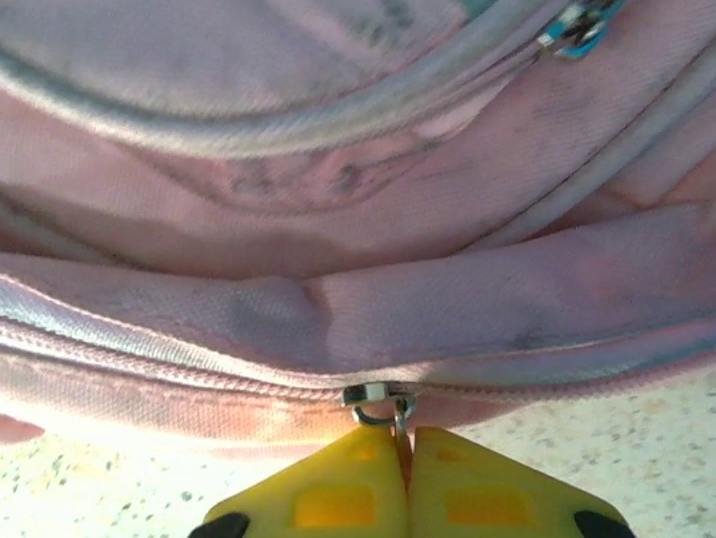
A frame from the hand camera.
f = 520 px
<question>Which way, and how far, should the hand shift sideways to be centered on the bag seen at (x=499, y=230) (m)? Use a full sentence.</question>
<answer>Lining my fingers up with the bag seen at (x=499, y=230) takes a sideways move of 0.022 m right.</answer>
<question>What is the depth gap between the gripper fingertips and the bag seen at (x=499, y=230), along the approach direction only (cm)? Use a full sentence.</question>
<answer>Projected onto the approach axis, the distance from the fingertips to the bag seen at (x=499, y=230) comes to 5.0 cm.</answer>
